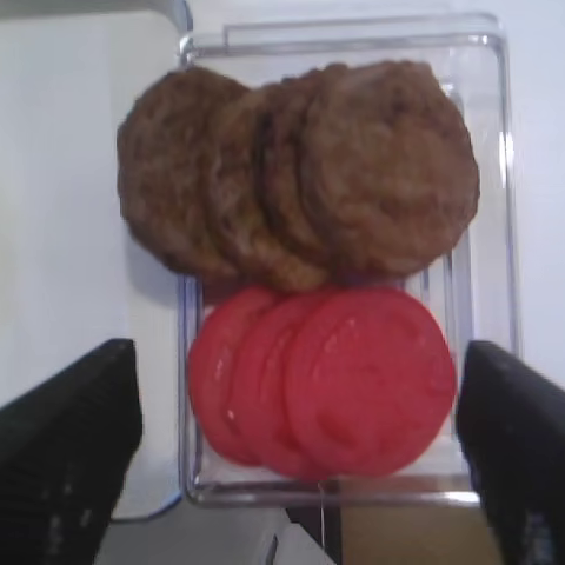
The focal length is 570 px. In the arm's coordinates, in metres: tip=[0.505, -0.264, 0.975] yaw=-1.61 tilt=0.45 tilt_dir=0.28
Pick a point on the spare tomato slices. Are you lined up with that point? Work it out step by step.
Spare tomato slices: at (328, 377)
Where the gripper would land: (339, 339)
Error right in the picture ≈ -0.003 m
Error up in the picture ≈ -0.014 m
Picture right, in the arm's axes = (cos(yaw), sin(yaw)) = (cos(-1.61), sin(-1.61)) = (-0.039, -0.999)
Picture up, in the arm's axes = (-sin(yaw), cos(yaw)) = (0.999, -0.039)
Move = error right * picture right + error up * picture up = -0.003 * (-0.039, -0.999) + (-0.014) * (0.999, -0.039) = (-0.014, 0.004) m
Target = tip + move = (0.505, -0.264) + (-0.014, 0.004) = (0.491, -0.260) m
Length of the move = sqrt((-0.014)^2 + 0.004^2) = 0.015 m
Lined up (within 0.02 m)? 0.015 < 0.02, so yes
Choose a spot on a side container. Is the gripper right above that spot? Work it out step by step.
Side container: at (487, 178)
Where the gripper would land: (339, 339)
Error right in the picture ≈ 0.066 m
Error up in the picture ≈ 0.073 m
Picture right, in the arm's axes = (cos(yaw), sin(yaw)) = (cos(-1.61), sin(-1.61)) = (-0.039, -0.999)
Picture up, in the arm's axes = (-sin(yaw), cos(yaw)) = (0.999, -0.039)
Move = error right * picture right + error up * picture up = 0.066 * (-0.039, -0.999) + 0.073 * (0.999, -0.039) = (0.070, -0.069) m
Target = tip + move = (0.505, -0.264) + (0.070, -0.069) = (0.575, -0.333) m
Length of the move = sqrt(0.070^2 + (-0.069)^2) = 0.098 m
Lined up (within 0.02 m)? 0.098 >= 0.02, so no
